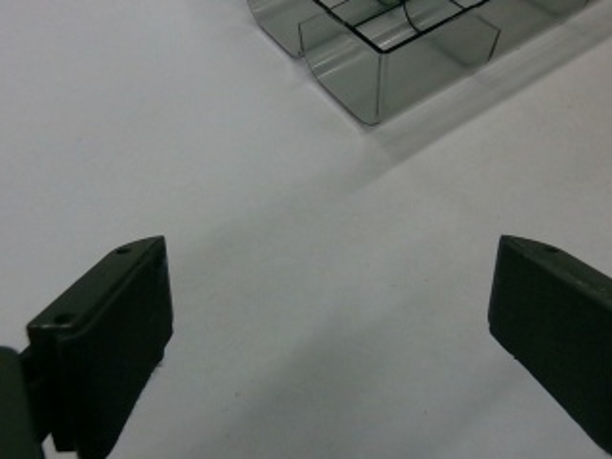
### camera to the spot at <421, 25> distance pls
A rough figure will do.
0.22 m

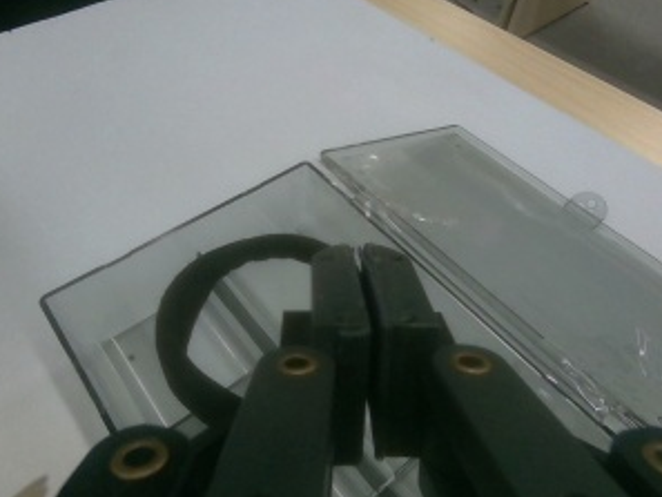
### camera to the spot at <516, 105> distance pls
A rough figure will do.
0.33 m

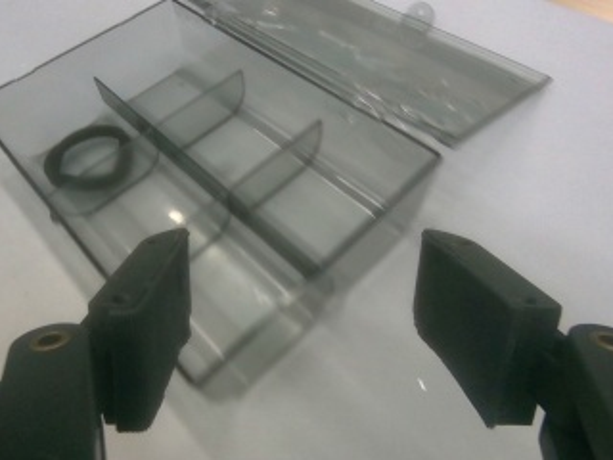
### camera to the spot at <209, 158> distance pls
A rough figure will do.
0.22 m

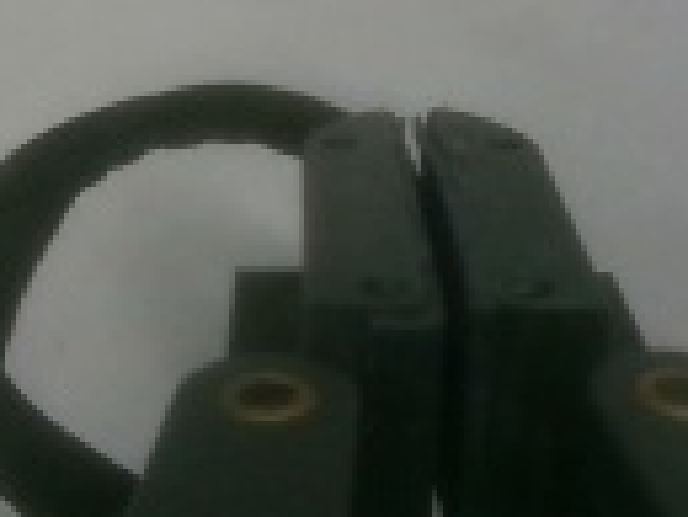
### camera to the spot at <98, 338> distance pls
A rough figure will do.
0.13 m

